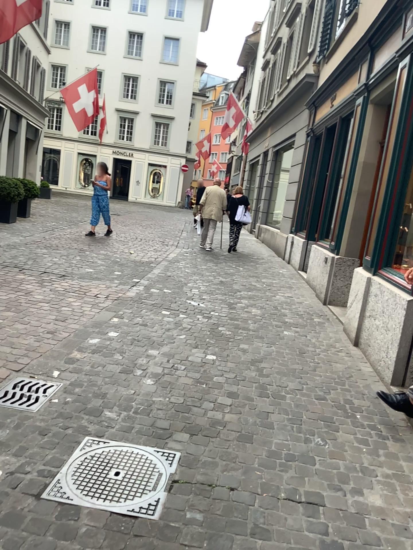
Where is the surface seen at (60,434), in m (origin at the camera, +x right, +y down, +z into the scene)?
(-0.77, 0.87, 2.42)

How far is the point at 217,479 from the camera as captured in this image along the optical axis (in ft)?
7.11

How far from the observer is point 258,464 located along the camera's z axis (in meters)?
2.32

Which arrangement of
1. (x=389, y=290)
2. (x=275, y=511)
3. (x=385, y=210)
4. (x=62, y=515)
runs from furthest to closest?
(x=385, y=210) > (x=389, y=290) > (x=275, y=511) > (x=62, y=515)

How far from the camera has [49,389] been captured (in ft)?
9.44

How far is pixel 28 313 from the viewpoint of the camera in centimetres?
417

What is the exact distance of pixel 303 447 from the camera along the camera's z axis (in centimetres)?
254

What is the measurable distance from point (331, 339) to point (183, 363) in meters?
1.76

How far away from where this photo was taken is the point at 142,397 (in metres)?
2.92

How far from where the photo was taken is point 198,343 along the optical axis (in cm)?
403

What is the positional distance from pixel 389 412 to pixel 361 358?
1033mm

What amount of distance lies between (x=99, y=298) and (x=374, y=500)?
349 centimetres

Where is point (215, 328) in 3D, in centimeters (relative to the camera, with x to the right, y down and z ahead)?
(9, 59, 451)

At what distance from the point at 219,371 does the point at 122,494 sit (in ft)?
5.15

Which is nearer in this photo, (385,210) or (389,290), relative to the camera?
(389,290)

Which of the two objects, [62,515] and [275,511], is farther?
[275,511]

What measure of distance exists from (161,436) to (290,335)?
2.36 m

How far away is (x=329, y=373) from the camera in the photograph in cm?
365

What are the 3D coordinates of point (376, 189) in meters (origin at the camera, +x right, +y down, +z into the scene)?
(1.74, -0.81, 4.65)

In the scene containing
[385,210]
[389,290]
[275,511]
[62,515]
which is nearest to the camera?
[62,515]

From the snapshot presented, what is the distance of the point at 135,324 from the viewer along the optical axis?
431 cm

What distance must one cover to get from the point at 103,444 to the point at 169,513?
1.94ft
